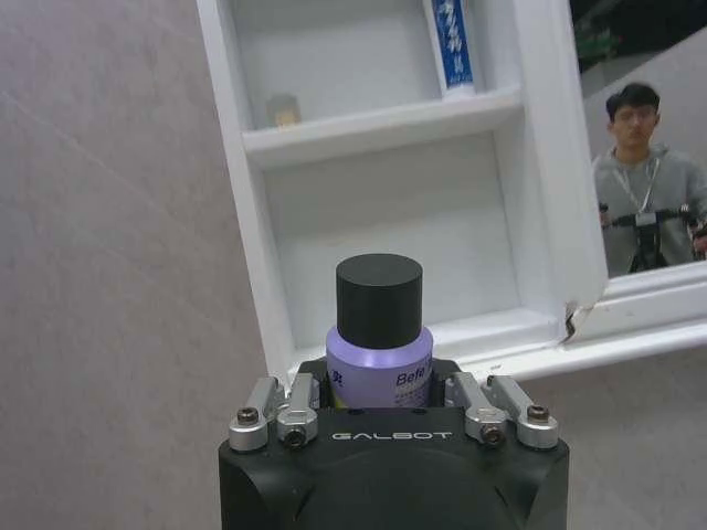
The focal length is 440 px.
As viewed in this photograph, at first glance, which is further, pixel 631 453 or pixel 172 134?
pixel 631 453

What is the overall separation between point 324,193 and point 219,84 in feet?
0.512

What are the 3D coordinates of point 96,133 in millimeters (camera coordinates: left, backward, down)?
(288, -474, -153)

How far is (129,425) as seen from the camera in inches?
19.55

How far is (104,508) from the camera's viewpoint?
50.2 centimetres

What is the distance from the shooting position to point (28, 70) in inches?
18.38

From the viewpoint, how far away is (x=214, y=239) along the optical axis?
19.17 inches

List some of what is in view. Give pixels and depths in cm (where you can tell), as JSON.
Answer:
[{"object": "small jar", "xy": [283, 107], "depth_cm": 43.0}, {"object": "small purple bottle", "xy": [379, 357]}]

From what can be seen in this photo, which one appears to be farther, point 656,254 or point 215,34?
point 656,254

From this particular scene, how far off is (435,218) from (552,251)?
0.140m

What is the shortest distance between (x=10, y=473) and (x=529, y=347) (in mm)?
590

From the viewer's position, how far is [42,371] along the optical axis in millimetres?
489

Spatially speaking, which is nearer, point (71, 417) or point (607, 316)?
point (607, 316)

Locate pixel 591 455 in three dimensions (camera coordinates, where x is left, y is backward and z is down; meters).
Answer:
(-0.282, -0.519, 0.222)

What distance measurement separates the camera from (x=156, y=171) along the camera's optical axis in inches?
18.88

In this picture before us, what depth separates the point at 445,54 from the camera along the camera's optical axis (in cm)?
43.4

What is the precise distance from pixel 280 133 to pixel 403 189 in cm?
16.2

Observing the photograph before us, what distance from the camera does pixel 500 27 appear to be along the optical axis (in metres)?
0.402
